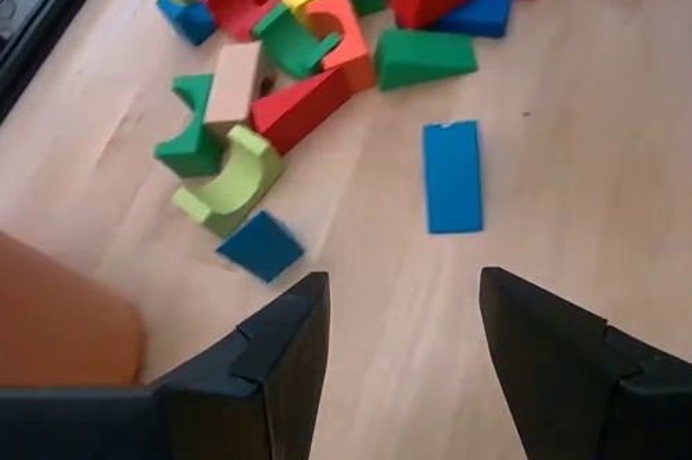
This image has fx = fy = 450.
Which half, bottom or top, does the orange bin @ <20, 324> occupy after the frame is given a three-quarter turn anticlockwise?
top
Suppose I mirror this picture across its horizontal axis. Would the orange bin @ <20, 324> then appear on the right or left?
left
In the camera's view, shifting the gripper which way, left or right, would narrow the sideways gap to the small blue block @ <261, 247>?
left
